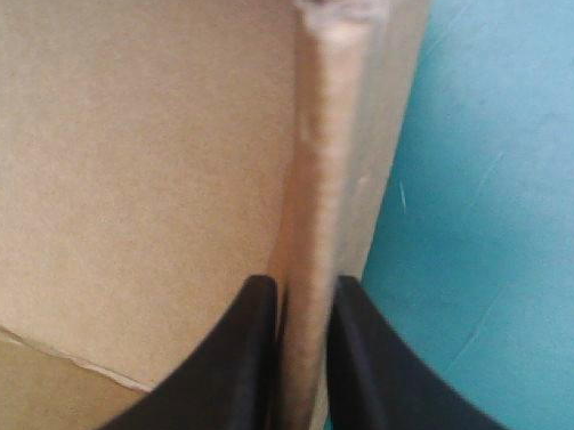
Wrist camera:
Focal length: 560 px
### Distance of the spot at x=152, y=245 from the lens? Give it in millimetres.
approximately 215 mm

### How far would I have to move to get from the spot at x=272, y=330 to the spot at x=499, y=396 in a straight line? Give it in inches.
approximately 5.1 in

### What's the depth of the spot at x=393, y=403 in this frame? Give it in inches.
approximately 3.0 in

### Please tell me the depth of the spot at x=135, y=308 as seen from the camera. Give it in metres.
approximately 0.221 m

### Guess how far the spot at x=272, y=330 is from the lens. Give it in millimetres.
approximately 106 mm

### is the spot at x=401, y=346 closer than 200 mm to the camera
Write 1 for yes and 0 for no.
1

